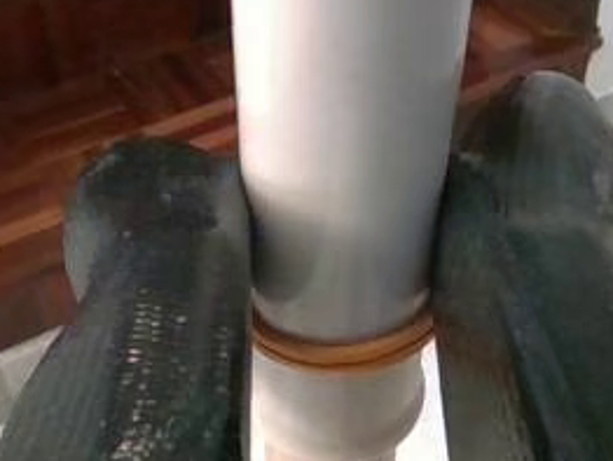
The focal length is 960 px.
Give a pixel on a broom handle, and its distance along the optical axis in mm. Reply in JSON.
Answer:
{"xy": [335, 45], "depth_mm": 76}

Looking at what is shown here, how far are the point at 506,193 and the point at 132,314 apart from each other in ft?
0.113

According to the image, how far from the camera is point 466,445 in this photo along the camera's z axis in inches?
3.07

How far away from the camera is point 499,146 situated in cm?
9.1

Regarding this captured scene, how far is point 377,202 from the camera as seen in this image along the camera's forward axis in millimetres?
88

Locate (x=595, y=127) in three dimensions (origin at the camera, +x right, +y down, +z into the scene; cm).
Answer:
(2.8, -1.0, 9.4)

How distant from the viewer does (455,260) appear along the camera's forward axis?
0.084 meters

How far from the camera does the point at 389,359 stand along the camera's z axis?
0.103m

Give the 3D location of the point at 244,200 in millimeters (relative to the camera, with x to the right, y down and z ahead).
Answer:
(-6, -3, 92)

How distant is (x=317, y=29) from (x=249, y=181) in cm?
2.2

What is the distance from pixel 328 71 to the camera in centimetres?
7.8

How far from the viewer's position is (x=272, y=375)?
0.106 m

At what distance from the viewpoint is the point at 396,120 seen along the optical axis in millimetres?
82

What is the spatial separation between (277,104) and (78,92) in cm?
103.9

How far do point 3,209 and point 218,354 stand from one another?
0.918 meters
